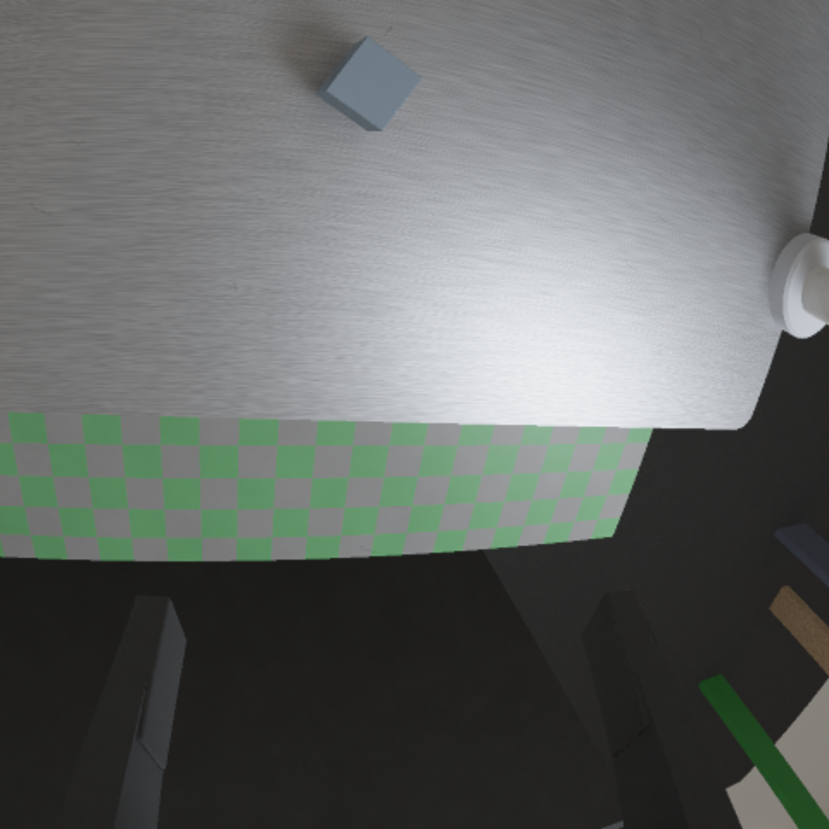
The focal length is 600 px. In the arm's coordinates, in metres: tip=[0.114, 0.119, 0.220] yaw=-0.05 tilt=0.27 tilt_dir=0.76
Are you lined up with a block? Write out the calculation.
Block: at (368, 85)
Spot straight below the gripper: (274, 284)
Gap right in the picture ≈ 0.045 m
Gap up in the picture ≈ 0.109 m
Picture right, in the arm's axes = (cos(yaw), sin(yaw)) = (cos(-0.05), sin(-0.05)) = (0.999, -0.050)
Picture up, in the arm's axes = (-sin(yaw), cos(yaw)) = (0.050, 0.999)
Move = gap right × picture right + gap up × picture up = 0.045 × (0.999, -0.050) + 0.109 × (0.050, 0.999) = (0.050, 0.107) m
Goal = tip + move = (0.114, 0.119) + (0.050, 0.107) = (0.164, 0.226) m
Distance to move = √(0.050² + 0.107²) = 0.118 m
Lined up (within 0.02 m)? 0.118 ≥ 0.02, so no
